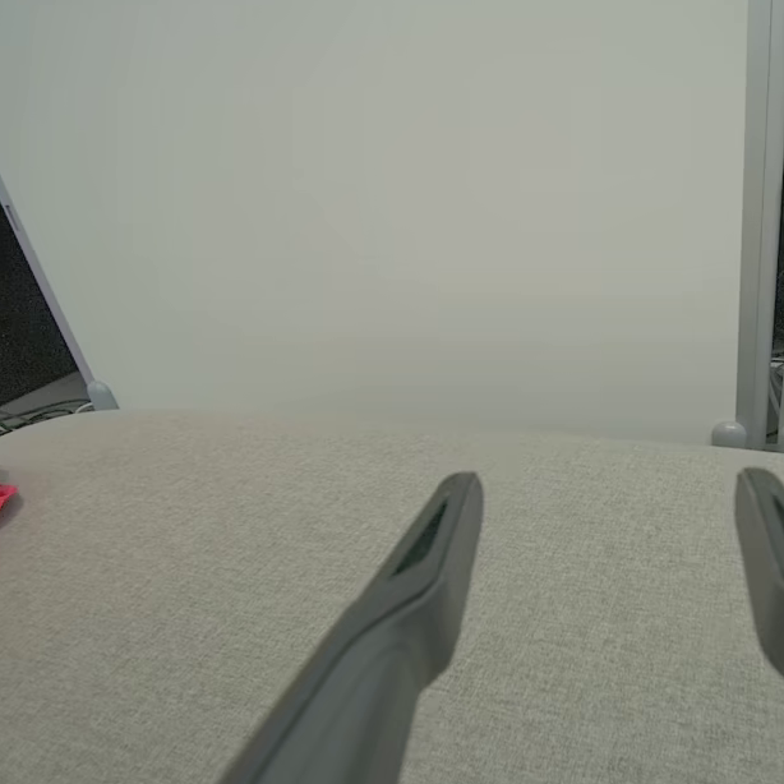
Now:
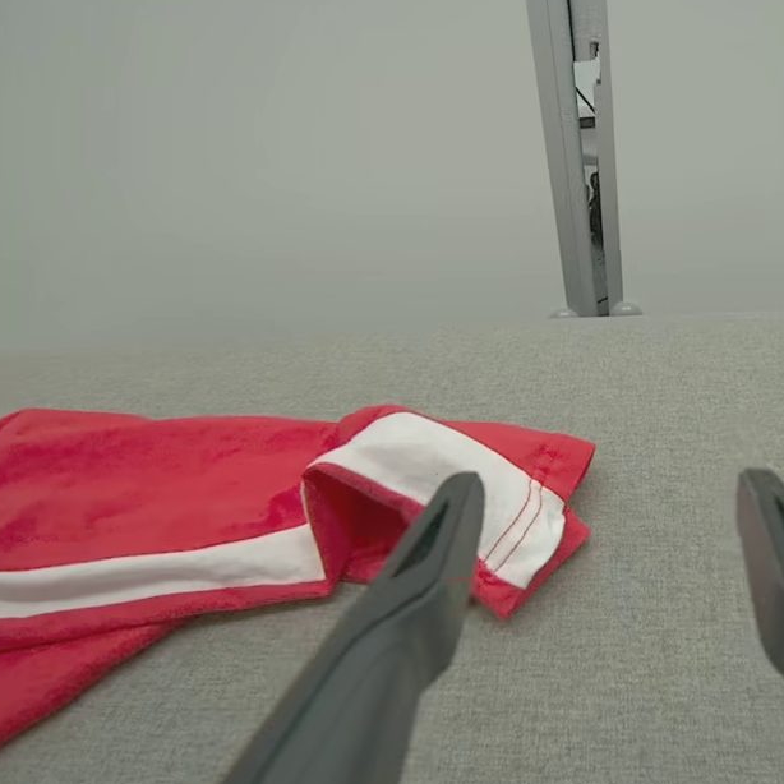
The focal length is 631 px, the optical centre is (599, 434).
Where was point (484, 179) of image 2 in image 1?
[671, 289]
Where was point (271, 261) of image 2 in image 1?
[452, 344]
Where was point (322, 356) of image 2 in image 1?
[515, 469]
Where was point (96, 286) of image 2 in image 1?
[292, 348]
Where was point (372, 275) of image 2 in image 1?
[544, 368]
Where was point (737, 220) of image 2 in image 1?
out of view
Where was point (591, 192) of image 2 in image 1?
[779, 310]
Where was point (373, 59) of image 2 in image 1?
[584, 170]
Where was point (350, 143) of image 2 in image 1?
[547, 245]
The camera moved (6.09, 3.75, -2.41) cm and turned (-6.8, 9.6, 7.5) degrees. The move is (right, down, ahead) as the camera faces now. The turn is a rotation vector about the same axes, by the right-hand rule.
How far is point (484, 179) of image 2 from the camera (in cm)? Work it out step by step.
Match in image 1: (671, 289)
Lens distortion: small
Corrected for the turn = (671, 289) rotated by (6.8, -9.6, -7.5) degrees = (541, 207)
Shift in x = 541 − 484 = 57 px
Pixels from centre = 541 − 599 = -58 px
Depth = (focal length × move right − pixels from centre × move ahead) / shift = (631 × 6.09 − (-58) × (-2.41)) / 57 = (3842.79 − 139.78) / 57 = 3703.01 / 57 = 65.0 cm
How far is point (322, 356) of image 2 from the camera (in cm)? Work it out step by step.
Match in image 1: (515, 469)
Lens distortion: small
Corrected for the turn = (515, 469) rotated by (6.8, -9.6, -7.5) degrees = (405, 412)
Shift in x = 405 − 322 = 83 px
Pixels from centre = 405 − 599 = -194 px
Depth = (focal length × move right − pixels from centre × move ahead) / shift = (631 × 6.09 − (-194) × (-2.41)) / 83 = (3842.79 − 467.54) / 83 = 3375.25 / 83 = 40.7 cm
